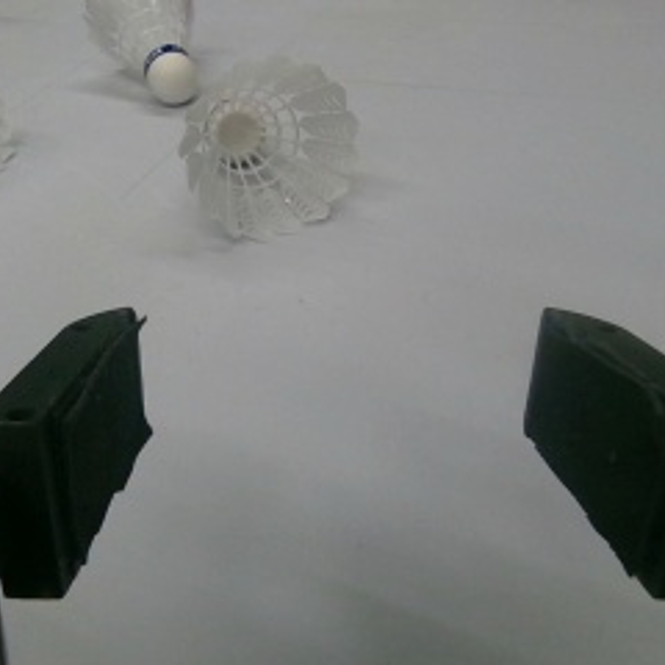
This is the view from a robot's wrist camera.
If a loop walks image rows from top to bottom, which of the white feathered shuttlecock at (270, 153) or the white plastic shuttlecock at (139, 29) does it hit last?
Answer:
the white feathered shuttlecock
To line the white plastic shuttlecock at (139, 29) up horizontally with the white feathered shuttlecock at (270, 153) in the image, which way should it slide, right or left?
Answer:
right
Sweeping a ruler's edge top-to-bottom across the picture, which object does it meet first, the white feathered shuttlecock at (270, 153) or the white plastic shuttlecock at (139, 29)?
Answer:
the white plastic shuttlecock
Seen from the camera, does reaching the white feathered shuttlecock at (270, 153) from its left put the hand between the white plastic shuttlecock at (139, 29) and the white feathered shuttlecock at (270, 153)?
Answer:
yes
